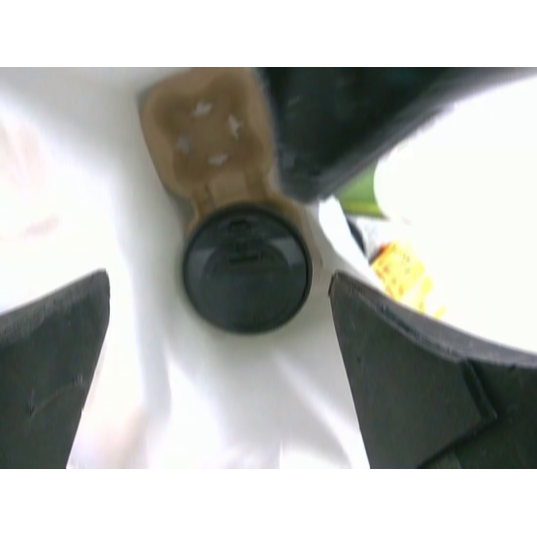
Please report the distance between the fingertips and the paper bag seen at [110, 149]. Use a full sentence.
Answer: The distance from the fingertips to the paper bag seen at [110, 149] is 242 millimeters.
